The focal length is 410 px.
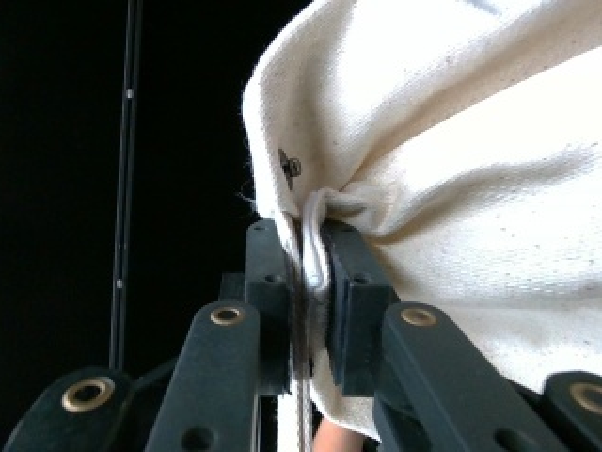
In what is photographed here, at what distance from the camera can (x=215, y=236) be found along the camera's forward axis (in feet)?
4.16

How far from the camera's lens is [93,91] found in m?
1.08

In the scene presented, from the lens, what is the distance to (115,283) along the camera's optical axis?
114.9 centimetres

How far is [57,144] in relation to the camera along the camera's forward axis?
105.9 centimetres

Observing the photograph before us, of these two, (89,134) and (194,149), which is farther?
(194,149)

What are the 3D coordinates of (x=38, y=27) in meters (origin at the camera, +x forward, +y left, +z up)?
(1.011, 0.691, 0.524)

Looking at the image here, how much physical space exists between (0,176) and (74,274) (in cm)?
32.5

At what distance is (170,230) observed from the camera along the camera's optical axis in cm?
120.8

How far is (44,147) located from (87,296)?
43.4 centimetres

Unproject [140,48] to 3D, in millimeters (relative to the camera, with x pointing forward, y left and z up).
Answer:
(1116, 455, 504)

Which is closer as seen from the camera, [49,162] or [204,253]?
[49,162]

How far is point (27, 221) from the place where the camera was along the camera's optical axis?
105.3 centimetres

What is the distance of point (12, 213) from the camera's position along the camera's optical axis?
1036 millimetres

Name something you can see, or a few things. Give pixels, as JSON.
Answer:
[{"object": "fabric", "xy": [505, 189]}]

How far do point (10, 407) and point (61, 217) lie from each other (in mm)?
563

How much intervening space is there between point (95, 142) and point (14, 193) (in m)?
0.25

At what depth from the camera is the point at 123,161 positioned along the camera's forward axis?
1.12 metres
